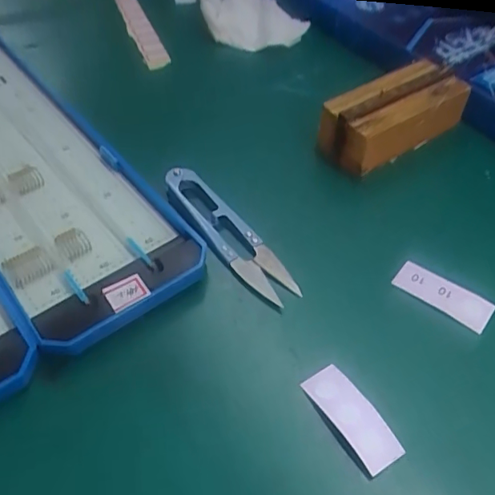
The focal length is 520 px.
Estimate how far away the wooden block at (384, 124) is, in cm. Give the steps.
Edge pixels: (321, 152), (462, 79)
Physical span: about 9.6 cm
Span in pixels = sqrt((462 - 321)^2 + (152 - 79)^2) = 159 px
Depth = focal length * physical span / span in pixels = 520 * 9.6 / 159 = 31.4 cm
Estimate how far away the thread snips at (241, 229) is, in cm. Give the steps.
Edge pixels: (171, 169), (299, 296)
Physical span: about 9.4 cm
Span in pixels = sqrt((299 - 171)^2 + (296 - 169)^2) = 180 px
Depth = focal length * physical span / span in pixels = 520 * 9.4 / 180 = 27.2 cm
